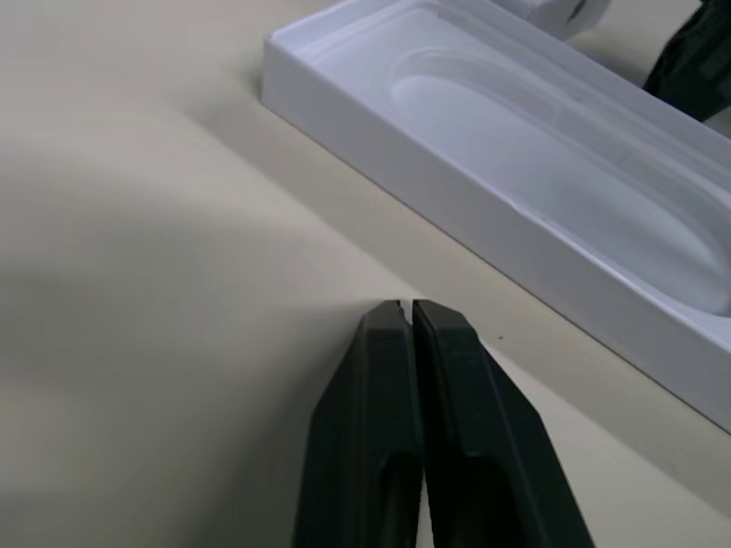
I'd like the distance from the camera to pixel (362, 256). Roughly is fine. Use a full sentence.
From the lens, pixel (362, 256) is about 11 centimeters away.
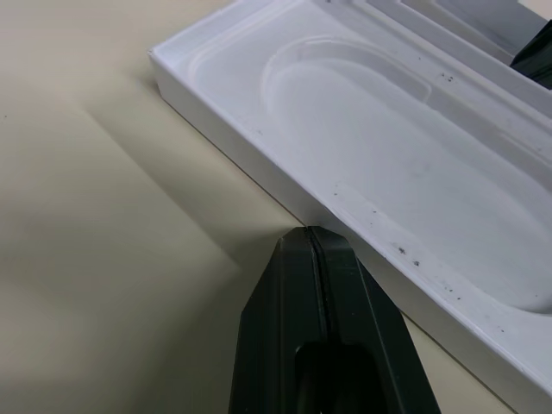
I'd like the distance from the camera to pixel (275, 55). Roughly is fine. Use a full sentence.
From the lens, pixel (275, 55) is about 12 centimeters away.
